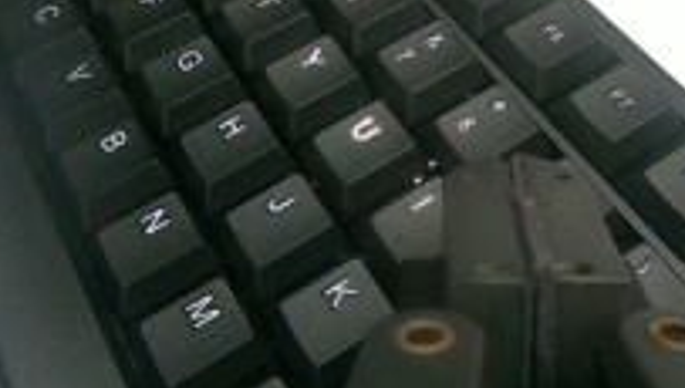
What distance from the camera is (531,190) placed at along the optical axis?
0.088 metres

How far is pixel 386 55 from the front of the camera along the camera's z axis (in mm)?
134

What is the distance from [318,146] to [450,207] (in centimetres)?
4.3

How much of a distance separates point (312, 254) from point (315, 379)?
0.020 metres

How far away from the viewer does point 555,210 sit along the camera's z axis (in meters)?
0.084

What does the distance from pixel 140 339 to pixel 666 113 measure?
0.092 meters

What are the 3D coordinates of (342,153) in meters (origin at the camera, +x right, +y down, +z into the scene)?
(0.000, -0.007, 0.125)

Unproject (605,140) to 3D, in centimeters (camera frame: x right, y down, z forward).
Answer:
(4.4, -0.9, 11.8)

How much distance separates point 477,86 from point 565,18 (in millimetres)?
22

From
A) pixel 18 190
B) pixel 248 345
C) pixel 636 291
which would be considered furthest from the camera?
pixel 18 190

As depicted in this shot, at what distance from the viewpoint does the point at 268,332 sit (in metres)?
0.116

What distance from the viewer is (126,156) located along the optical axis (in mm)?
133

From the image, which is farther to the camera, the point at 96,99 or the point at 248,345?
the point at 96,99

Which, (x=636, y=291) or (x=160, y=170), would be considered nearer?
(x=636, y=291)

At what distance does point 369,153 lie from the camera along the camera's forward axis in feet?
0.407

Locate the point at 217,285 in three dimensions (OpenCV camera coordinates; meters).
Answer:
(-0.019, 0.014, 0.117)

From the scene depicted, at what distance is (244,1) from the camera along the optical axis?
14.6 centimetres

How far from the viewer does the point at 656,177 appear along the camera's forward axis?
0.113 metres

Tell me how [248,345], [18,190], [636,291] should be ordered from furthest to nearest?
[18,190]
[248,345]
[636,291]

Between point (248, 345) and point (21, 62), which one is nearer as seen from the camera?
point (248, 345)

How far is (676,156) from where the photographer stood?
11.4 centimetres

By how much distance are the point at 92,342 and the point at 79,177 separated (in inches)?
1.18

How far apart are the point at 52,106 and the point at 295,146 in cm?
4.6
